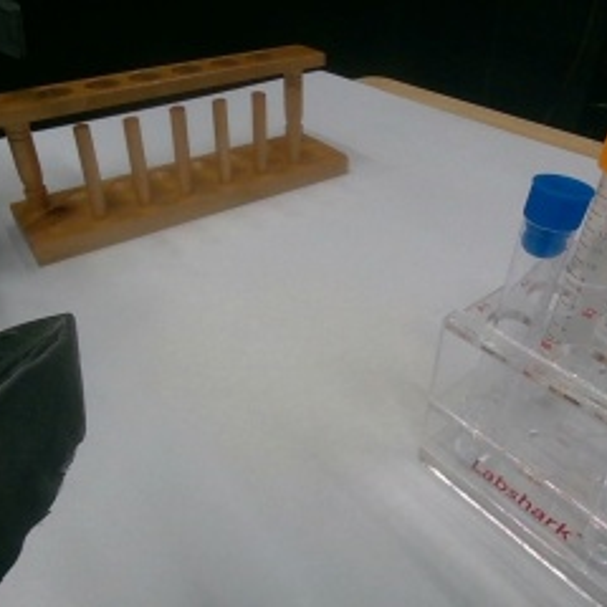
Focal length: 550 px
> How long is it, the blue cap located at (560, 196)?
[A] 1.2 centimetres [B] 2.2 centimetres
[B]
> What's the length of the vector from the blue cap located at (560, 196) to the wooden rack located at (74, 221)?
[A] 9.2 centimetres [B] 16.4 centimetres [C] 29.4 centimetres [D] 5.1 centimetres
[C]
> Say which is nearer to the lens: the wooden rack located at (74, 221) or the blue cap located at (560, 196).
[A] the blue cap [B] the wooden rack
[A]
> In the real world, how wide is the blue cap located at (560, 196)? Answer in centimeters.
1.5 centimetres.
